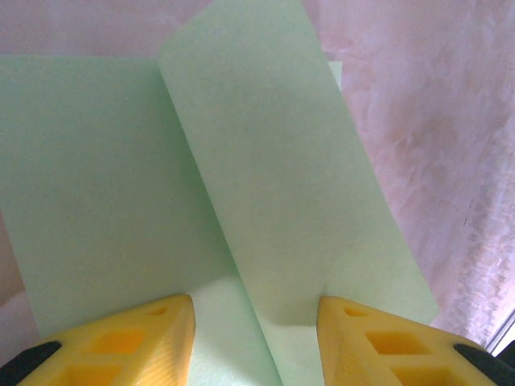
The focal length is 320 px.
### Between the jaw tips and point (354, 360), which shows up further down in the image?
point (354, 360)

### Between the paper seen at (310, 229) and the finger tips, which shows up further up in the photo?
the paper seen at (310, 229)

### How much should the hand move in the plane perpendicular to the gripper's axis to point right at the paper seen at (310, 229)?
right: 15 mm and up: 26 mm

